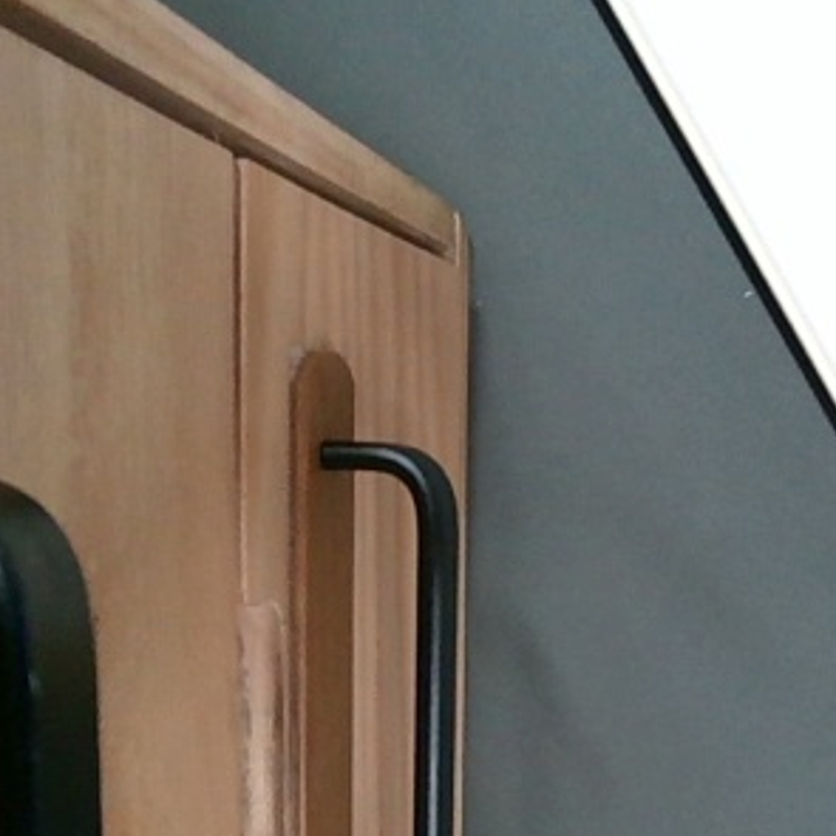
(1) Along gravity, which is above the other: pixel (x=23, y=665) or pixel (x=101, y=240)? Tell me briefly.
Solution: Pixel (x=23, y=665) is higher.
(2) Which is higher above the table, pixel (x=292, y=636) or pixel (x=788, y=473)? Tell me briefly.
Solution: Pixel (x=292, y=636) is higher.
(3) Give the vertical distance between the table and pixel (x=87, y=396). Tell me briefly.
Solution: It's 221 mm up.
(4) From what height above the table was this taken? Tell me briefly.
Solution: It's 376 mm up.
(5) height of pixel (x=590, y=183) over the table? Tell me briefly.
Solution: It's 0 mm up.
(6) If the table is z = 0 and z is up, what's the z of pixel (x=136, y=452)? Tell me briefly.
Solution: It's 207 mm up.
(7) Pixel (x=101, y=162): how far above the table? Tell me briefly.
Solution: Its height is 216 mm.
